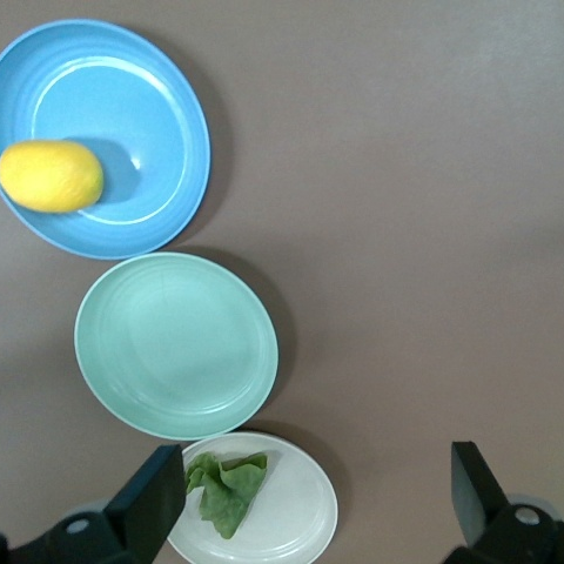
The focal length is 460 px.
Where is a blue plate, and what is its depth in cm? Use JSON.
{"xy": [141, 118], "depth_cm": 40.3}
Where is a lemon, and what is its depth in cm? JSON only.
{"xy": [49, 175], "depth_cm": 37.8}
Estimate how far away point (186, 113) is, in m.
0.396
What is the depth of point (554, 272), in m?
0.442
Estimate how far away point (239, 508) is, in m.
0.493
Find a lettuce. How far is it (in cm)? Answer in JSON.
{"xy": [226, 489], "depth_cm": 48.4}
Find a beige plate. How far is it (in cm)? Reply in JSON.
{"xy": [297, 508], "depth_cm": 50.8}
